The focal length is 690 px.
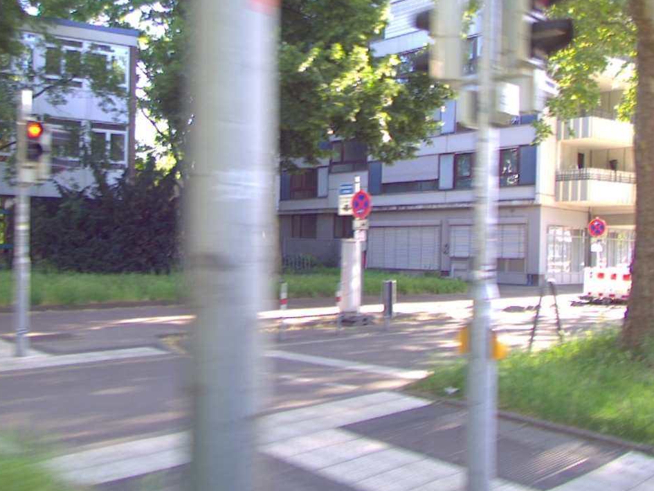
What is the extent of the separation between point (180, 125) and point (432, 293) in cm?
969

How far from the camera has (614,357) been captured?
8.31 meters

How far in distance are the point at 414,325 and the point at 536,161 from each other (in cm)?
2112

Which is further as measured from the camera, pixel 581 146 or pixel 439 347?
pixel 581 146

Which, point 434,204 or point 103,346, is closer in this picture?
point 103,346

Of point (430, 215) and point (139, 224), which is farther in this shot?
point (430, 215)

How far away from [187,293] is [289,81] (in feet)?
48.2

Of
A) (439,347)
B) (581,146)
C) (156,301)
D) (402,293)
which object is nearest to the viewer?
(439,347)

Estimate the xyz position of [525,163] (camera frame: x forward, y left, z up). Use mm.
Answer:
(33871, -8992, 3641)

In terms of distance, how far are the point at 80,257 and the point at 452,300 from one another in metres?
13.6

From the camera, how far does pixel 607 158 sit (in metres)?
36.9

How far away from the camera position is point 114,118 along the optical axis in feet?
108

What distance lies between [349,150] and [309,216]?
18.0ft

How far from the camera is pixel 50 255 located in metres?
24.4

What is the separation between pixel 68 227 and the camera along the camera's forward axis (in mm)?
24867

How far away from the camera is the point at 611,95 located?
121 ft

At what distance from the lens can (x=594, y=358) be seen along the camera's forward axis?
831 centimetres

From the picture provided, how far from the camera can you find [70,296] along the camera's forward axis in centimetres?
1446

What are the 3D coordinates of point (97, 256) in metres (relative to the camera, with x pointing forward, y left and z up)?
(25.48, 8.81, -0.39)

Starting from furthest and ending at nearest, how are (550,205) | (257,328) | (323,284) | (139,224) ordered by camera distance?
(550,205) > (139,224) > (323,284) > (257,328)

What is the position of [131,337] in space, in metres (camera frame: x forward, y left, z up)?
(10.77, 3.17, -1.43)

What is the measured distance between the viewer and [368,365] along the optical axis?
886 cm

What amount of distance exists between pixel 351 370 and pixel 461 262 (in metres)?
28.0
